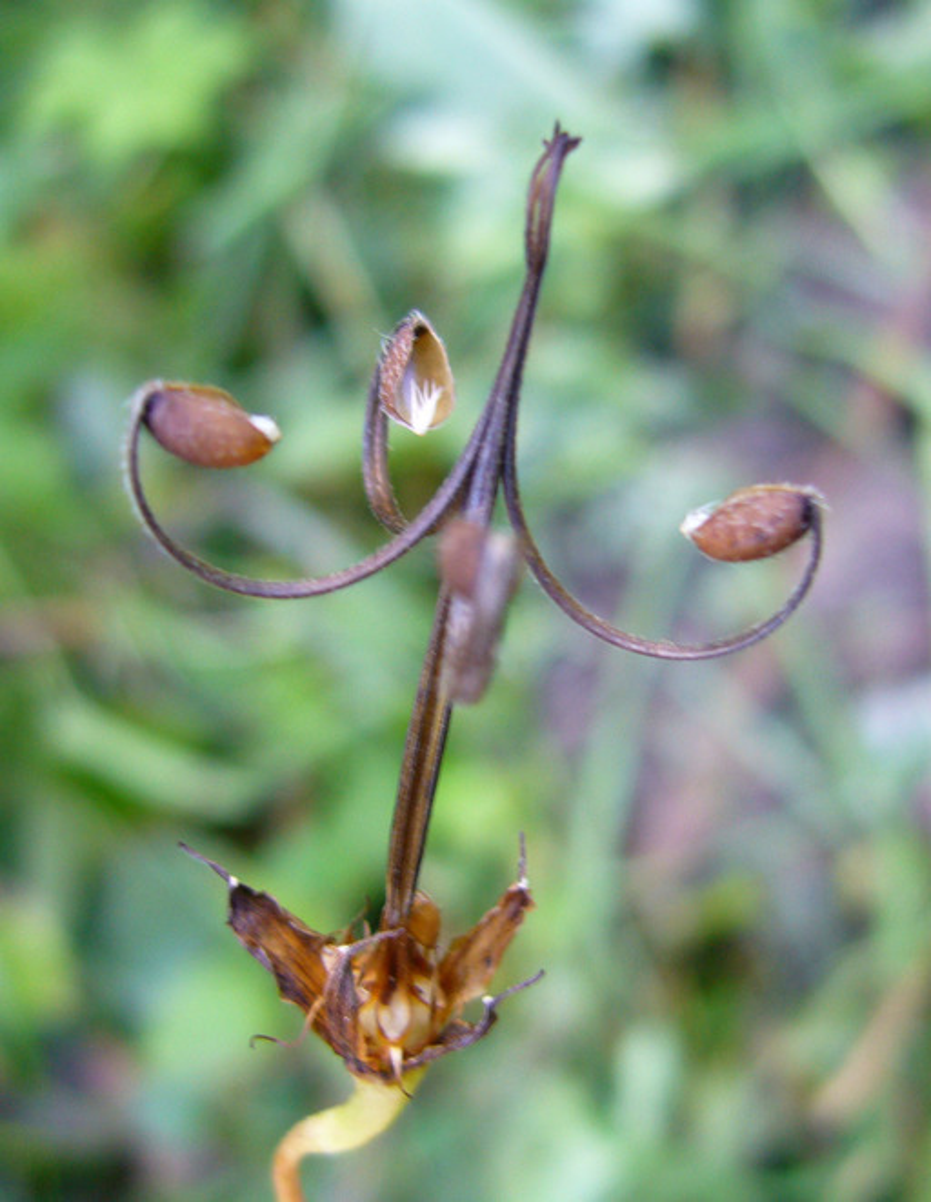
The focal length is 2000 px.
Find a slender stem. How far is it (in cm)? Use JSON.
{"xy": [475, 510], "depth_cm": 5.8}
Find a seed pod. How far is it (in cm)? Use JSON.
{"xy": [751, 522], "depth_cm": 5.9}
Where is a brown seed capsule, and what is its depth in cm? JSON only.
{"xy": [206, 426], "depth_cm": 5.8}
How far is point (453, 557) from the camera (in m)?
0.051
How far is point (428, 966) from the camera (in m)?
0.061
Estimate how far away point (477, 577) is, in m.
0.050
